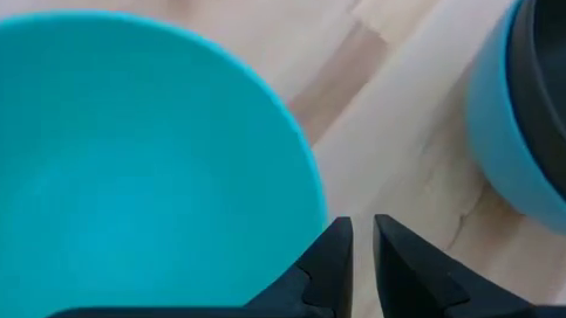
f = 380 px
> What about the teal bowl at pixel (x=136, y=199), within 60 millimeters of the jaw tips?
no
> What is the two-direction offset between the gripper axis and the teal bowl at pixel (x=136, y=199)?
101 millimeters left / 21 millimeters down
